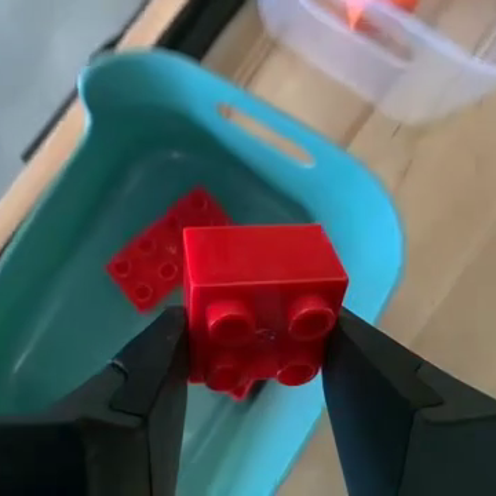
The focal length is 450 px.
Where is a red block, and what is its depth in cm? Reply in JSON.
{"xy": [261, 303], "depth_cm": 8.8}
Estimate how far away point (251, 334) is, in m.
0.088
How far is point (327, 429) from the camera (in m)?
0.234
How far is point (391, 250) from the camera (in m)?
0.165
